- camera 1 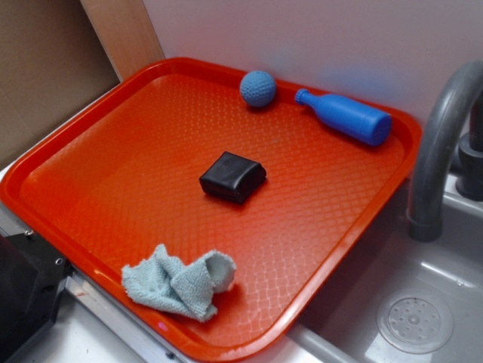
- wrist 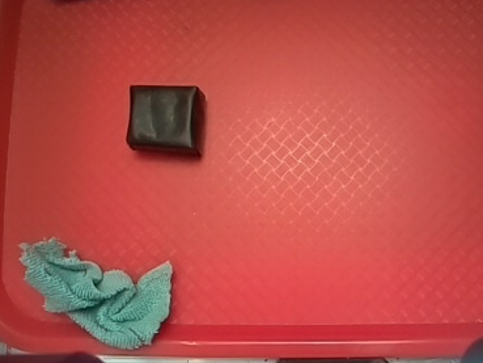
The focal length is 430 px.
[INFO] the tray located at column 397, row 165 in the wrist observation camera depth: 30.6 cm
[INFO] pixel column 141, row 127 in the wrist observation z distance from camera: 30.7 cm
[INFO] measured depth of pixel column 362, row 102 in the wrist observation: 31.7 cm
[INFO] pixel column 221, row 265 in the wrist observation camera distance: 30.2 cm
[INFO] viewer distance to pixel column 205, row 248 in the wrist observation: 30.5 cm
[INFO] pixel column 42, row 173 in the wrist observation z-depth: 32.7 cm
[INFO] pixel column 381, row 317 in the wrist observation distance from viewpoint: 28.6 cm
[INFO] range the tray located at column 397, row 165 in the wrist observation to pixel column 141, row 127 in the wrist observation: 18.2 cm
